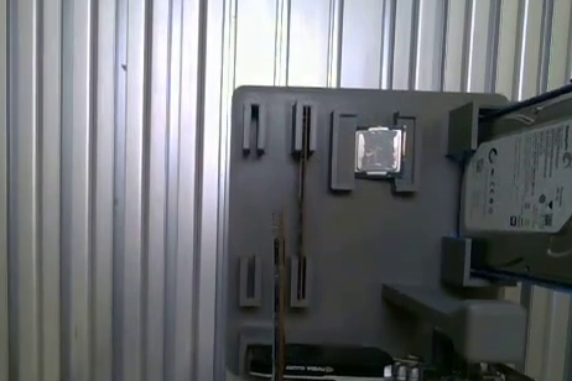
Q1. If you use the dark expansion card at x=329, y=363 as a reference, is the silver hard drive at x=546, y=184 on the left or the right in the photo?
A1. Right

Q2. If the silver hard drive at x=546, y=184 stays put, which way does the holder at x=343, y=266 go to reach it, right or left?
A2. Right

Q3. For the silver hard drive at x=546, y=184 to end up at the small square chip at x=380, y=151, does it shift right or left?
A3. Left

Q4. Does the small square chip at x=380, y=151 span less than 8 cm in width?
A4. Yes

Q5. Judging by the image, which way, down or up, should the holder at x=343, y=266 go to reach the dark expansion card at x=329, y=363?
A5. Down

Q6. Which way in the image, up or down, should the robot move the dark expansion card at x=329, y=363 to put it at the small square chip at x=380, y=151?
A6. Up

